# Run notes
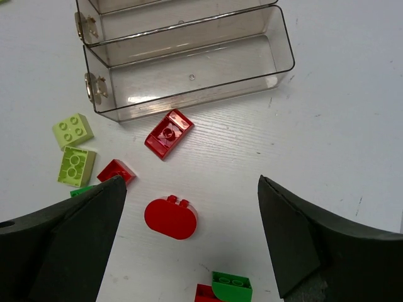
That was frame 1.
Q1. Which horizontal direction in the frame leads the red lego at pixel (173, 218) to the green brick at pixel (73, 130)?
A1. Left.

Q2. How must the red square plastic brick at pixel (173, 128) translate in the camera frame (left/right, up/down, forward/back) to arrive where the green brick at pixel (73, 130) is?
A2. 129 millimetres left, 2 millimetres down, 1 millimetre forward.

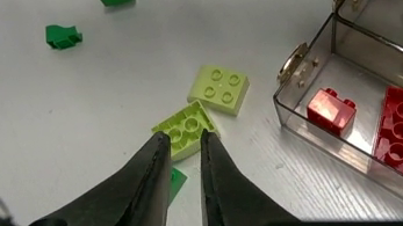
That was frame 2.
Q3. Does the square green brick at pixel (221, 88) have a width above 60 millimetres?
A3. No.

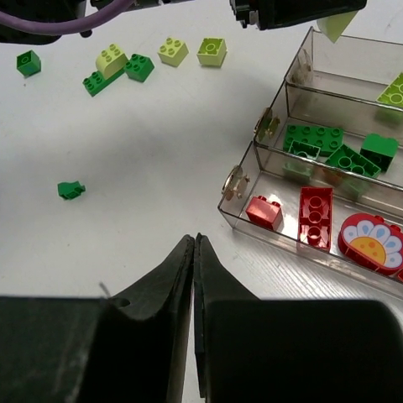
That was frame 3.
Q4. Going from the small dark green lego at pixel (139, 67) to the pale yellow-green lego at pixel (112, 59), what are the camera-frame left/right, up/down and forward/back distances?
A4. 42 millimetres left, 17 millimetres up, 10 millimetres forward.

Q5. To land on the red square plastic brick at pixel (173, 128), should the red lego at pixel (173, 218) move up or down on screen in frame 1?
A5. Up.

